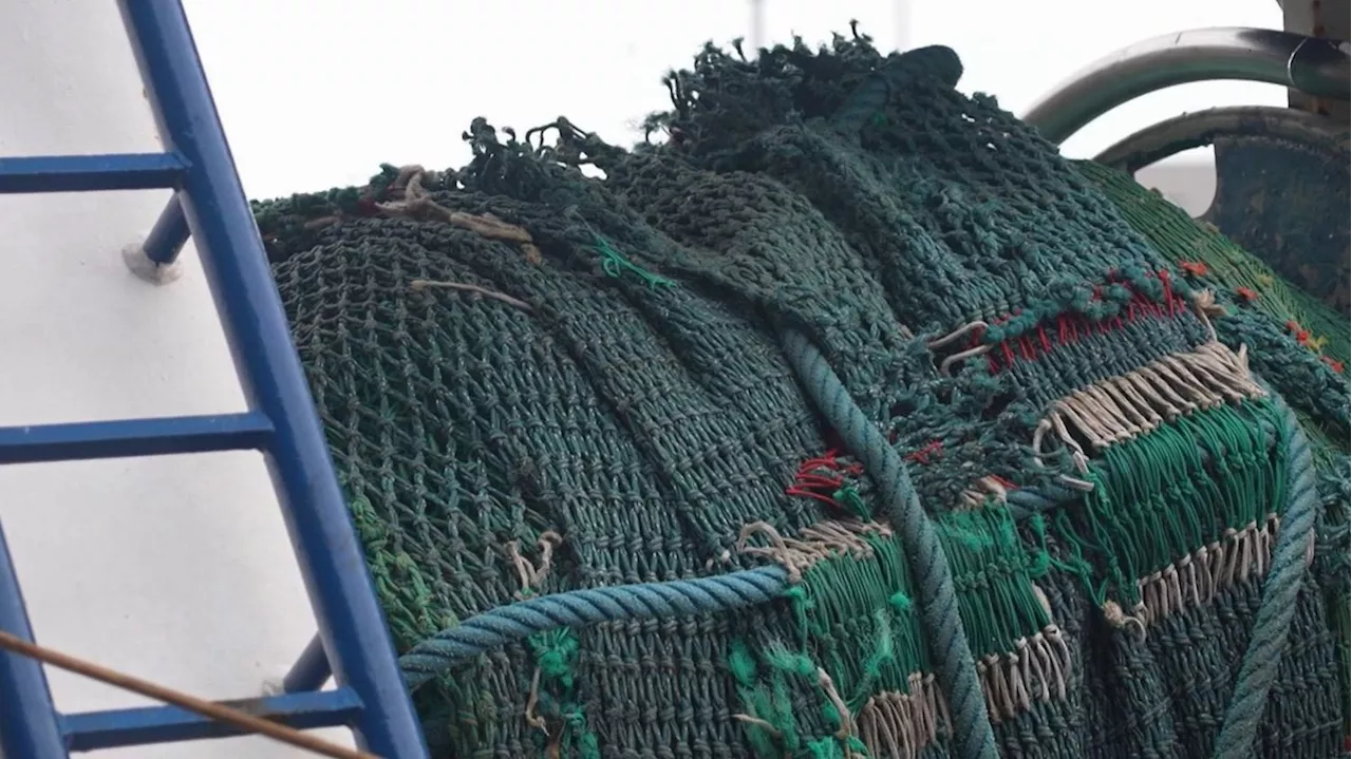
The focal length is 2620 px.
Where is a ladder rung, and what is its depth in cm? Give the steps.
Pixel: (199, 725)
Edge pixels: (67, 734), (358, 704)
Size in the image = √((358 - 67)² + (734 - 704)²) = 293 px
Physical size ≈ 34.0 cm
Depth = focal length · physical size / size in the image = 2620 · 34.0 / 293 = 304.0 cm
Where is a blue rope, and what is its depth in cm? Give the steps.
Pixel: (588, 614)
Edge pixels: (399, 658), (786, 574)
Size in the image = √((786 - 399)² + (658 - 574)²) = 396 px
Physical size ≈ 53.0 cm
Depth = focal length · physical size / size in the image = 2620 · 53.0 / 396 = 350.7 cm
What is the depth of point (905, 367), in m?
4.069
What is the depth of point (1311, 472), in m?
4.133
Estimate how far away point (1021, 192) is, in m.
4.481
